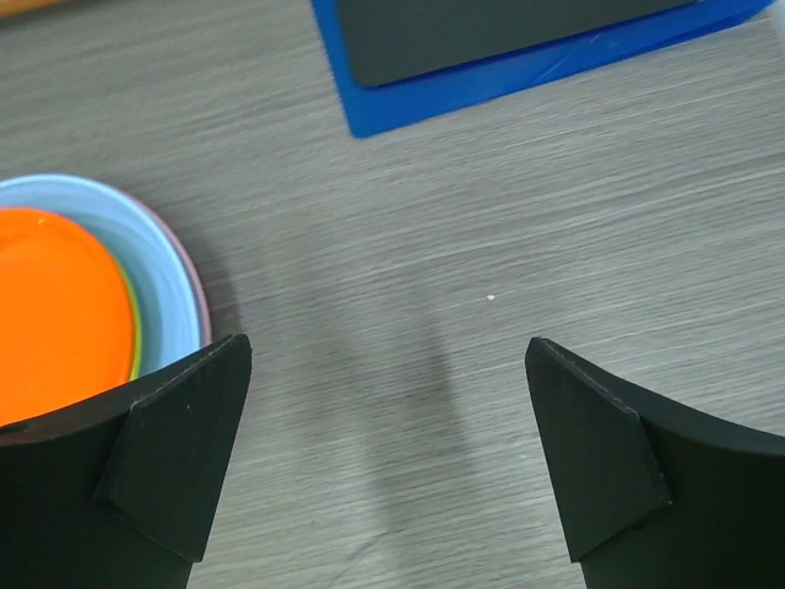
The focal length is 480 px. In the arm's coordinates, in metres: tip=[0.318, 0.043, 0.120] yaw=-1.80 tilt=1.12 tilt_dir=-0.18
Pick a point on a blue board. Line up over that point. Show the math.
Blue board: at (515, 80)
Going straight down, the gripper lands at: (406, 376)
Offset right in the image ~ 0.063 m
Offset up in the image ~ 0.168 m
Image right, in the arm's axes = (cos(yaw), sin(yaw)) = (cos(-1.80), sin(-1.80)) = (-0.227, -0.974)
Image up, in the arm's axes = (-sin(yaw), cos(yaw)) = (0.974, -0.227)
Move = offset right * image right + offset up * image up = 0.063 * (-0.227, -0.974) + 0.168 * (0.974, -0.227) = (0.149, -0.099) m
Goal = tip + move = (0.318, 0.043) + (0.149, -0.099) = (0.467, -0.056) m
Length of the move = sqrt(0.149**2 + (-0.099)**2) = 0.179 m
Lined up to begin with (within 0.02 m)? 0.179 >= 0.02, so no
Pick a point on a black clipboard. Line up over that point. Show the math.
Black clipboard: at (491, 25)
Going straight down, the gripper lands at: (406, 376)
Offset right in the image ~ 0.050 m
Offset up in the image ~ 0.202 m
Image right, in the arm's axes = (cos(yaw), sin(yaw)) = (cos(-1.80), sin(-1.80)) = (-0.227, -0.974)
Image up, in the arm's axes = (-sin(yaw), cos(yaw)) = (0.974, -0.227)
Move = offset right * image right + offset up * image up = 0.050 * (-0.227, -0.974) + 0.202 * (0.974, -0.227) = (0.185, -0.095) m
Goal = tip + move = (0.318, 0.043) + (0.185, -0.095) = (0.503, -0.052) m
Length of the move = sqrt(0.185**2 + (-0.095)**2) = 0.208 m
Lined up to begin with (within 0.02 m)? 0.208 >= 0.02, so no
